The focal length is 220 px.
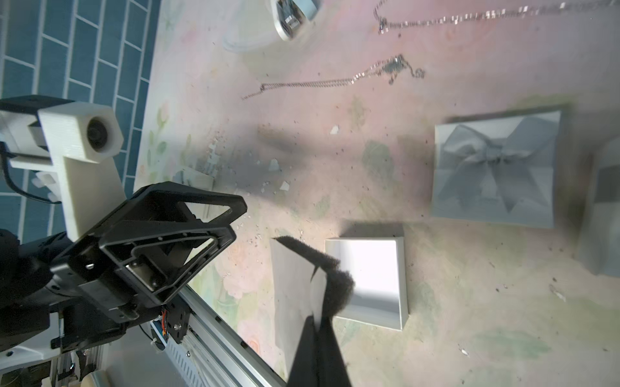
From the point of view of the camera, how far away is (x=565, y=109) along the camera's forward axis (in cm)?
16.3

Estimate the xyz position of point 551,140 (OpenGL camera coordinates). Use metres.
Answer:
(0.172, 0.041, -0.157)

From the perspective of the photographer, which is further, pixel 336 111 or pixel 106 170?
pixel 336 111

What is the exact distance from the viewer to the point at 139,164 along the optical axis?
0.586 meters

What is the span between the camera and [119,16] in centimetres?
52.5

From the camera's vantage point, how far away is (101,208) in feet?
0.495

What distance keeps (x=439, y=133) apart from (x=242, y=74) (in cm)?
32.1

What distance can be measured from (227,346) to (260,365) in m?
0.075

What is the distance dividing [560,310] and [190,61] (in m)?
0.639

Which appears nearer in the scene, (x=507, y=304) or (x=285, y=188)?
(x=507, y=304)

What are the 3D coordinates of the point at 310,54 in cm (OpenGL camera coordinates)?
(-0.3, 18.3, -29.2)

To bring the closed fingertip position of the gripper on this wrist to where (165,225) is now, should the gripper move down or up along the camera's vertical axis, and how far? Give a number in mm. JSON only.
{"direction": "up", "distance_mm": 34}

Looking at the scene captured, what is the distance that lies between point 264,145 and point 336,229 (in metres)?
0.165

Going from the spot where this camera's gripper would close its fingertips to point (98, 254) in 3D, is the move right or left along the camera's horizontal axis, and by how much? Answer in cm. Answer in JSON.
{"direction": "left", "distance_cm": 13.6}

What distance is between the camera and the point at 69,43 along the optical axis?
0.475 metres

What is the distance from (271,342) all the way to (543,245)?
12.14 inches

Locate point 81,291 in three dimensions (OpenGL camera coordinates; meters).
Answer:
(-0.142, -0.052, -0.133)

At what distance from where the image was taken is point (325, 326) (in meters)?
0.085

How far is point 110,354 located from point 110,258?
0.754 m

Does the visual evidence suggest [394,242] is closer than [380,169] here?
Yes

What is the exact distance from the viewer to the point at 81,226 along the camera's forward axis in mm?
135

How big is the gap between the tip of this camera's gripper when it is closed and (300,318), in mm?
11

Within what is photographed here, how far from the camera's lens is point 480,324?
0.181m

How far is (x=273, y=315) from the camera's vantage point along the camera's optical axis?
30.0 cm

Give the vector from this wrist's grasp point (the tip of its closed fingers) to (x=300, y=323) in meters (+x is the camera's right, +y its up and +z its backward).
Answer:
(-0.007, -0.004, -0.009)

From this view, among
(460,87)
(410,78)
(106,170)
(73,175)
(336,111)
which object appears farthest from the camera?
(336,111)

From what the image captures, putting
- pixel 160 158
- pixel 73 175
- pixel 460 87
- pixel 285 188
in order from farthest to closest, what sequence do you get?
pixel 160 158 → pixel 285 188 → pixel 460 87 → pixel 73 175
